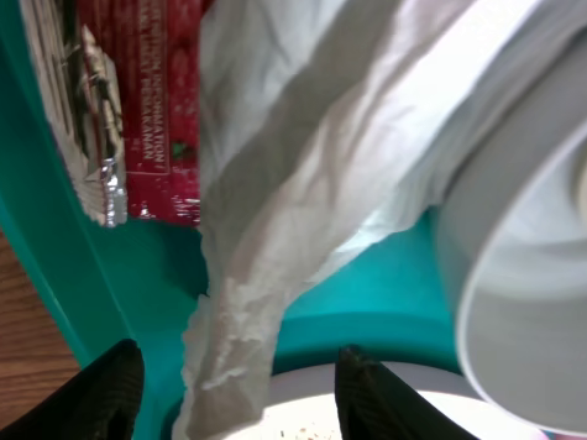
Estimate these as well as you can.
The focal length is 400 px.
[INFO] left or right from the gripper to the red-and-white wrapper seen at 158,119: Left.
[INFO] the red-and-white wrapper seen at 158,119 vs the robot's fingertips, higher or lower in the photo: Higher.
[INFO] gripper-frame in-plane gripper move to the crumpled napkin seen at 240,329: Right 0.1cm, up 1.2cm.
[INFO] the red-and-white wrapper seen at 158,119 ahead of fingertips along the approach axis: 1.2cm.
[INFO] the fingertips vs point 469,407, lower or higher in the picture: Higher.
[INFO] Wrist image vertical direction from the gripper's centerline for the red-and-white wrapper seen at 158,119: Up.
